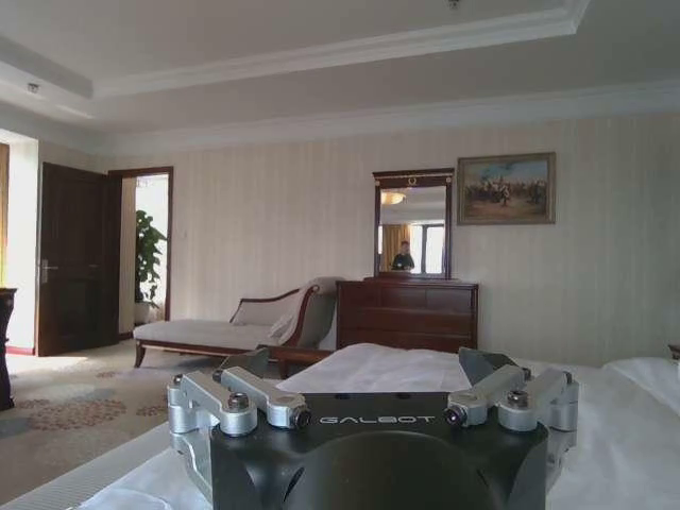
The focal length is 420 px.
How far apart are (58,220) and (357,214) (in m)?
3.125

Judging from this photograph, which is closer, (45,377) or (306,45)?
(306,45)

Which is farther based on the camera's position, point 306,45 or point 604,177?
point 604,177

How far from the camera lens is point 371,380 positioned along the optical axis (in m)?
1.384

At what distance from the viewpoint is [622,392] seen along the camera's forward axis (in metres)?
1.267

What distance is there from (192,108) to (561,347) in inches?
155.05

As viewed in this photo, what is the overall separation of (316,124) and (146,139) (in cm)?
207.4

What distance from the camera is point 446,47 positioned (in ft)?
9.282

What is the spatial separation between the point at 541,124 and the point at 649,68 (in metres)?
0.792

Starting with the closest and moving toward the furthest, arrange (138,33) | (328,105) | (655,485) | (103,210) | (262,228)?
(655,485) < (138,33) < (328,105) < (262,228) < (103,210)

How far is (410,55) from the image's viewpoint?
292.1 cm

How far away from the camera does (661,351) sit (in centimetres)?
323.9

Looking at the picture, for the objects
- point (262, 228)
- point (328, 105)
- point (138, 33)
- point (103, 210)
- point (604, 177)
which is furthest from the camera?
point (103, 210)

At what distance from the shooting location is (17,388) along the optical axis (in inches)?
125.18

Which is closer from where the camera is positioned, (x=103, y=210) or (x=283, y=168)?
(x=283, y=168)

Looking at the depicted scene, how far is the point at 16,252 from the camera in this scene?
14.017 ft

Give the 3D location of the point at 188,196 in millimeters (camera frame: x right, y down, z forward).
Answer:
(-1680, -706, 4586)

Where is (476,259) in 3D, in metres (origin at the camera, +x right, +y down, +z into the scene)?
(1.186, -0.006, 3.694)

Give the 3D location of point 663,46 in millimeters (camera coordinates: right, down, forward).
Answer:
(2148, -1432, 2789)

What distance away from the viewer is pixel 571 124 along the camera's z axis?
137.44 inches

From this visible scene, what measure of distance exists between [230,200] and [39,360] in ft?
7.842

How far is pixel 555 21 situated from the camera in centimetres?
262.1

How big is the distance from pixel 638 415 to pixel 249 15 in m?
2.886
